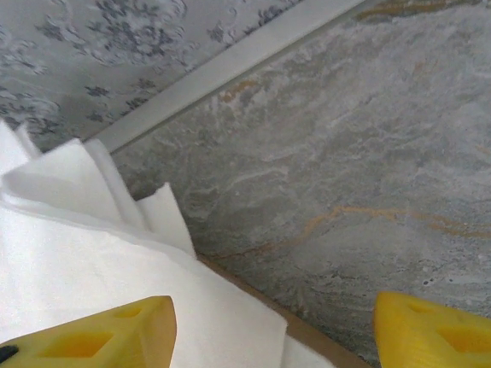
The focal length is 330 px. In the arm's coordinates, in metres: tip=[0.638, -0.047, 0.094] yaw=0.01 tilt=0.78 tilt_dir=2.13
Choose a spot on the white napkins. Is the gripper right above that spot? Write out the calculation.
White napkins: at (100, 261)
Spot straight below the gripper: (339, 287)
Gap right in the picture ≈ -0.072 m
Gap up in the picture ≈ 0.014 m
Picture right, in the arm's axes = (cos(yaw), sin(yaw)) = (cos(0.01), sin(0.01)) = (1.000, 0.010)
Picture up, in the arm's axes = (-sin(yaw), cos(yaw)) = (-0.010, 1.000)
Move = gap right × picture right + gap up × picture up = -0.072 × (1.000, 0.010) + 0.014 × (-0.010, 1.000) = (-0.072, 0.013) m
New position = tip + move = (0.638, -0.047) + (-0.072, 0.013) = (0.566, -0.034) m
Distance to move = √((-0.072)² + 0.013²) = 0.073 m
Lined up (within 0.02 m)? 0.073 ≥ 0.02, so no
